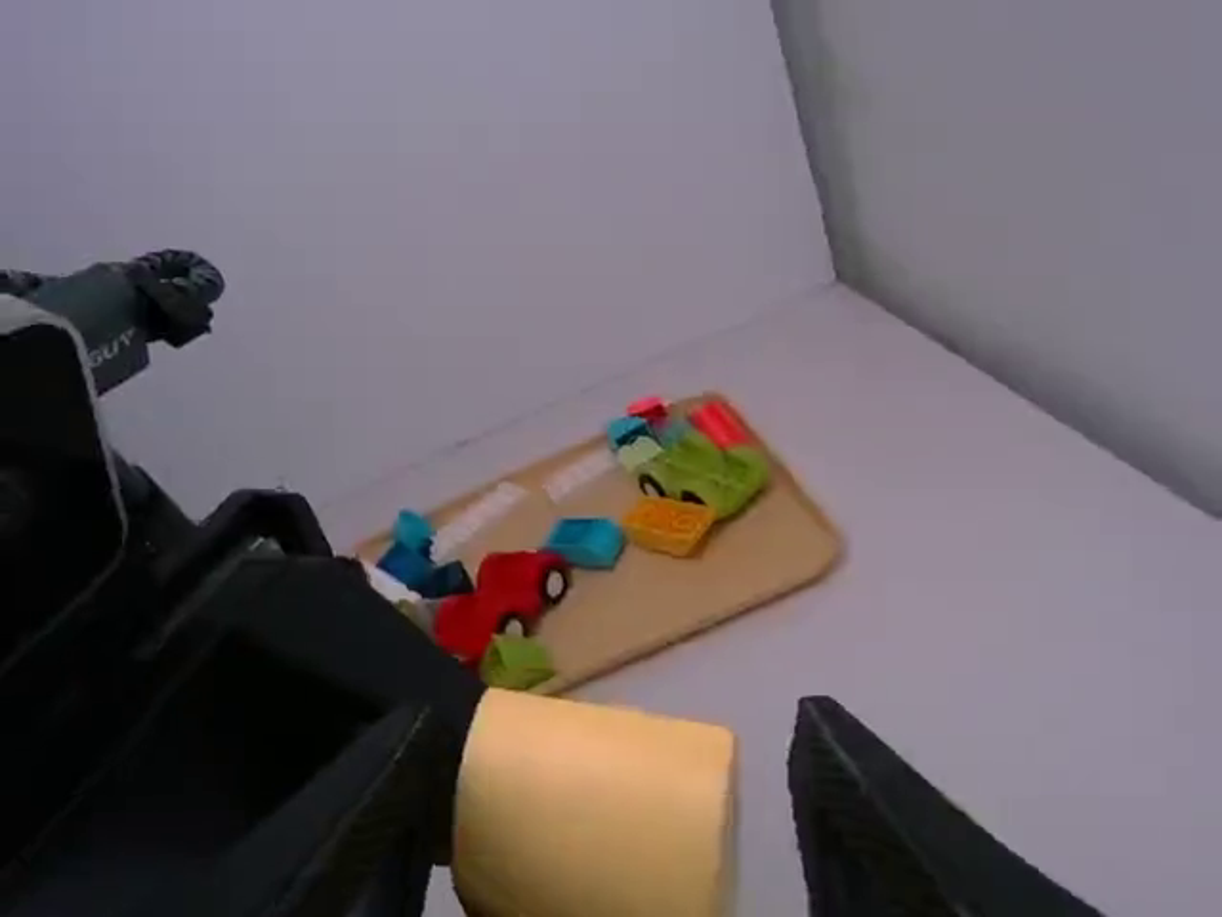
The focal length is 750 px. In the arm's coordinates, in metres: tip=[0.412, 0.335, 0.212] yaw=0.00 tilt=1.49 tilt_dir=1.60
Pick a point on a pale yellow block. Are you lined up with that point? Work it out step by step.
Pale yellow block: at (594, 814)
Going straight down, the gripper lands at: (618, 742)
Gap right in the picture ≈ -0.001 m
Gap up in the picture ≈ -0.014 m
Picture right, in the arm's axes = (cos(yaw), sin(yaw)) = (cos(0.00), sin(0.00)) = (1.000, 0.000)
Picture up, in the arm's axes = (-sin(yaw), cos(yaw)) = (0.000, 1.000)
Move = gap right × picture right + gap up × picture up = -0.001 × (1.000, 0.000) + (-0.014) × (0.000, 1.000) = (-0.001, -0.014) m
Goal = tip + move = (0.412, 0.335) + (-0.001, -0.014) = (0.411, 0.321) m
Distance to move = √((-0.001)² + (-0.014)²) = 0.014 m
Lined up (within 0.02 m)? 0.014 < 0.02, so yes
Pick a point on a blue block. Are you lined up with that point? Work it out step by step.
Blue block: at (587, 543)
Going straight down, the gripper lands at: (618, 742)
Gap right in the picture ≈ -0.104 m
Gap up in the picture ≈ 0.363 m
Picture right, in the arm's axes = (cos(yaw), sin(yaw)) = (cos(0.00), sin(0.00)) = (1.000, 0.000)
Picture up, in the arm's axes = (-sin(yaw), cos(yaw)) = (0.000, 1.000)
Move = gap right × picture right + gap up × picture up = -0.104 × (1.000, 0.000) + 0.363 × (0.000, 1.000) = (-0.104, 0.363) m
Goal = tip + move = (0.412, 0.335) + (-0.104, 0.363) = (0.308, 0.698) m
Distance to move = √((-0.104)² + 0.363²) = 0.378 m
Lined up (within 0.02 m)? 0.378 ≥ 0.02, so no
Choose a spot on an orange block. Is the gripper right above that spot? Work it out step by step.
Orange block: at (667, 526)
Going straight down, the gripper lands at: (618, 742)
Gap right in the picture ≈ -0.045 m (measured parallel to the ground, though from here the point appears right of the landing spot)
Gap up in the picture ≈ 0.356 m
Picture right, in the arm's axes = (cos(yaw), sin(yaw)) = (cos(0.00), sin(0.00)) = (1.000, 0.000)
Picture up, in the arm's axes = (-sin(yaw), cos(yaw)) = (0.000, 1.000)
Move = gap right × picture right + gap up × picture up = -0.045 × (1.000, 0.000) + 0.356 × (0.000, 1.000) = (-0.045, 0.356) m
Goal = tip + move = (0.412, 0.335) + (-0.045, 0.356) = (0.367, 0.691) m
Distance to move = √((-0.045)² + 0.356²) = 0.359 m
Lined up (within 0.02 m)? 0.359 ≥ 0.02, so no
